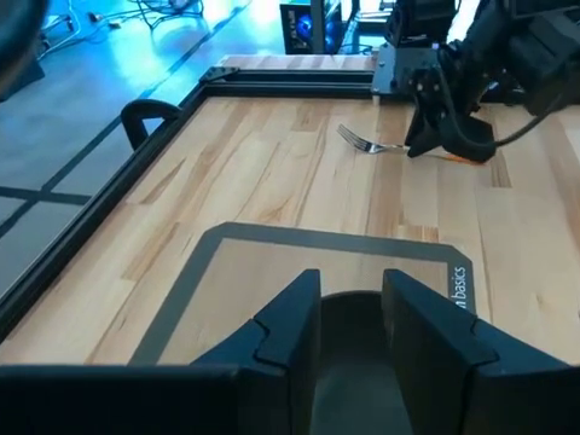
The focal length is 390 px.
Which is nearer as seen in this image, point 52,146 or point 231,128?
point 231,128

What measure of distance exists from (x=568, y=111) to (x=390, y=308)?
62.7cm

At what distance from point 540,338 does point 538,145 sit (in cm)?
30.2

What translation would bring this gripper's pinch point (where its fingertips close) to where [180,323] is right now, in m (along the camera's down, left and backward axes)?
(0.081, 0.122, -0.273)

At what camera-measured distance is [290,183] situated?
1.690 ft

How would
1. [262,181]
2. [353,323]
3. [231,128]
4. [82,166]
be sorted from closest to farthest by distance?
[353,323] → [262,181] → [231,128] → [82,166]

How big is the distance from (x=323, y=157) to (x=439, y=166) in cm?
15.7

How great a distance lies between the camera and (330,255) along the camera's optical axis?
415 mm

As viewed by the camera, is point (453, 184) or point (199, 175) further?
point (199, 175)

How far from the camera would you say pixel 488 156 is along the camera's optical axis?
0.417 metres

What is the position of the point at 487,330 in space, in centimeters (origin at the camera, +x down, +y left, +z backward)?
(2.0, -3.5, -6.7)

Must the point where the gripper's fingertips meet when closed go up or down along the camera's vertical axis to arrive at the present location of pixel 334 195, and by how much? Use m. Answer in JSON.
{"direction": "up", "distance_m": 0.048}

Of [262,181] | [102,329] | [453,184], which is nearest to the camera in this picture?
[102,329]

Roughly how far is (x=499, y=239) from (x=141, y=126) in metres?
0.555

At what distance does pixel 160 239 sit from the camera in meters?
0.469

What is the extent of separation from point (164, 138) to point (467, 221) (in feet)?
1.489

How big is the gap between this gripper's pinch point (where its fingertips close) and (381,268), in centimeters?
29.6

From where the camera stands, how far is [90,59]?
11.411 feet

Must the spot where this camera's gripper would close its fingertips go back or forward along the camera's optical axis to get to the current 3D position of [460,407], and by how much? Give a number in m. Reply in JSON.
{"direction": "back", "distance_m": 0.049}

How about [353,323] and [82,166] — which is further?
[82,166]

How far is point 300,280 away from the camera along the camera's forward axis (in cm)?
9.7

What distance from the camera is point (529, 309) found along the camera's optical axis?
0.335 m

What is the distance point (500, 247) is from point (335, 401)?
23.5 cm

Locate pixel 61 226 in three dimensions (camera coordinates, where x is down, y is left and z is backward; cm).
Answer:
(4.2, 104.5, -186.1)

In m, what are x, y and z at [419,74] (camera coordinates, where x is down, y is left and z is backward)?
(-0.161, -0.146, -0.429)

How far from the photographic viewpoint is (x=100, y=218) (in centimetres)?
50.5

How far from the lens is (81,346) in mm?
378
